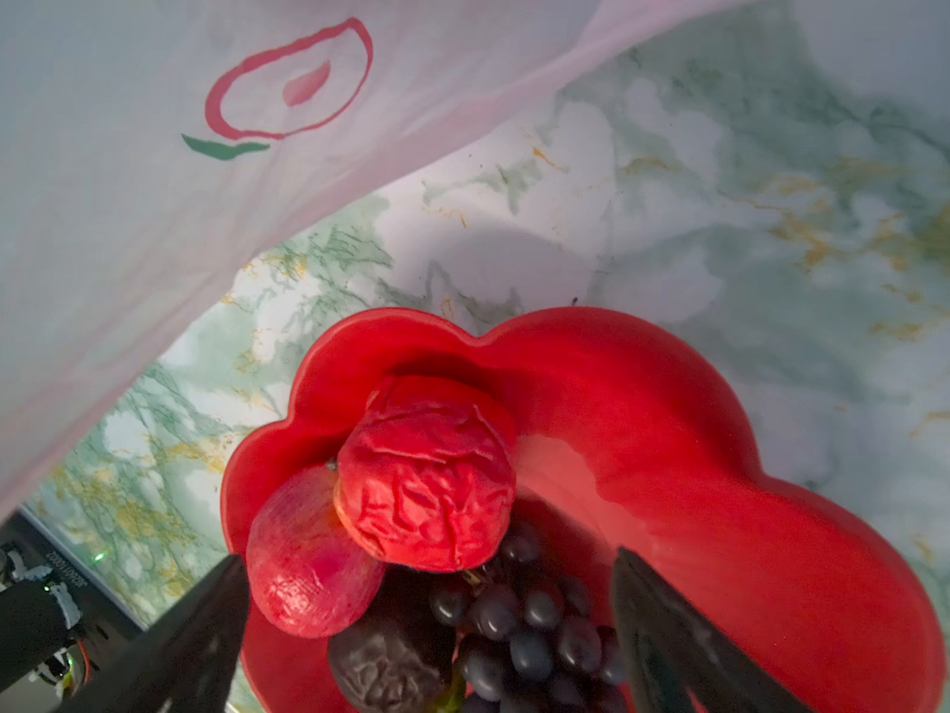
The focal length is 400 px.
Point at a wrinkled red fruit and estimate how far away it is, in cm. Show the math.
Position in the image: (425, 491)
Edges: (338, 467), (514, 481)
Apparent size = sqrt((514 - 338)^2 + (481 - 467)^2) = 177 px
Actual size: about 5.9 cm
Depth = focal length * actual size / apparent size = 400 * 5.9 / 177 = 13.3 cm
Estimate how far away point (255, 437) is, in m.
0.17
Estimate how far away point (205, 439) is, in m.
0.26
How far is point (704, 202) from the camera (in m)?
0.15
